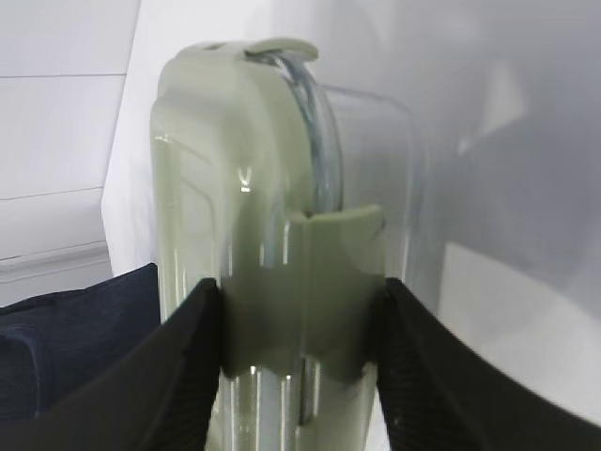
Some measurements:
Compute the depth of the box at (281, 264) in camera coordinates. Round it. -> About 4 inches
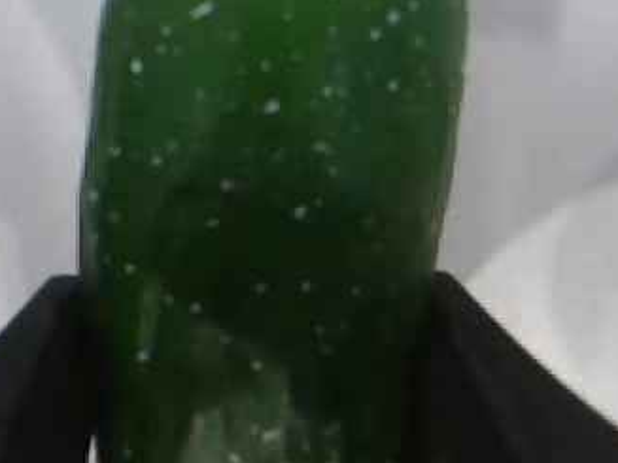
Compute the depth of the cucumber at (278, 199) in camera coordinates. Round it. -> About 4 inches
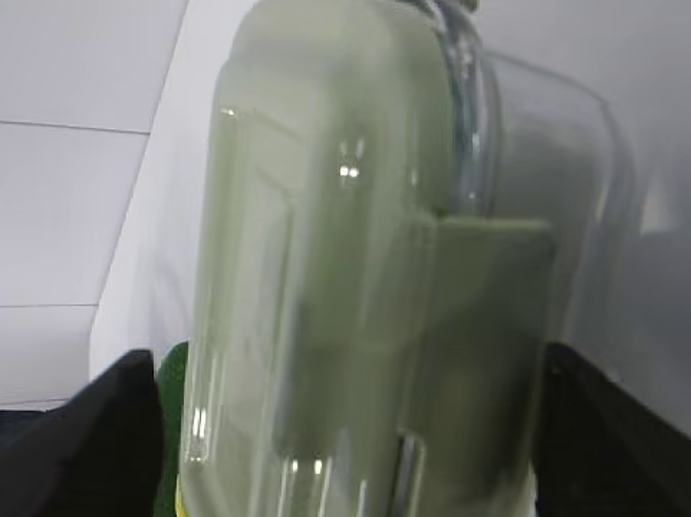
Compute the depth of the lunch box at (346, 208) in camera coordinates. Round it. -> About 4 inches
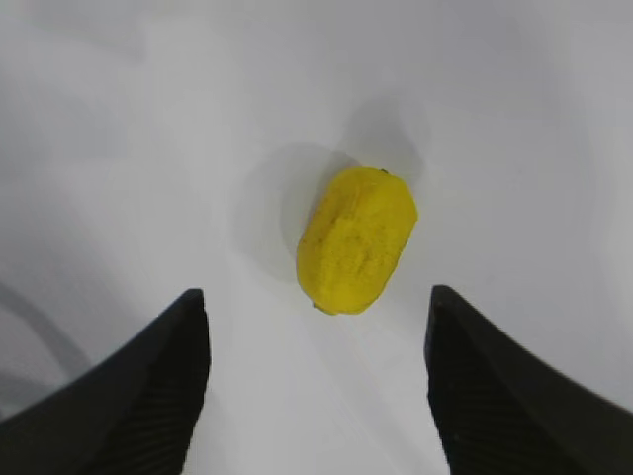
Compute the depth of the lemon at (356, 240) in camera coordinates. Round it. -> About 8 inches
